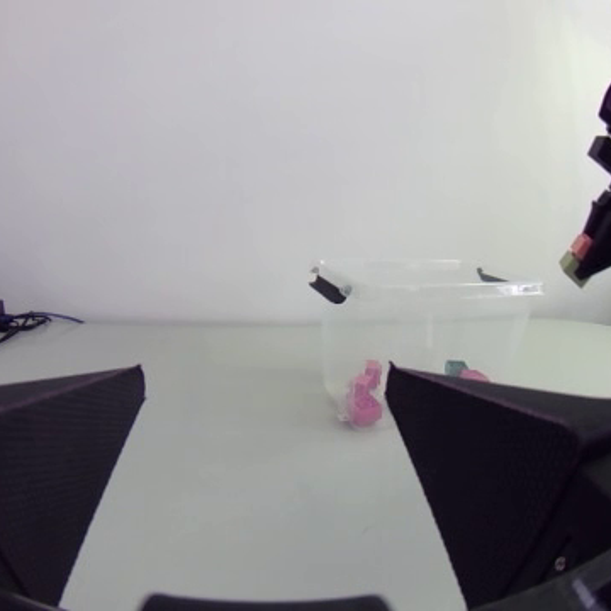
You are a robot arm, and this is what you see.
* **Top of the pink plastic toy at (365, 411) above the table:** 4.2 cm
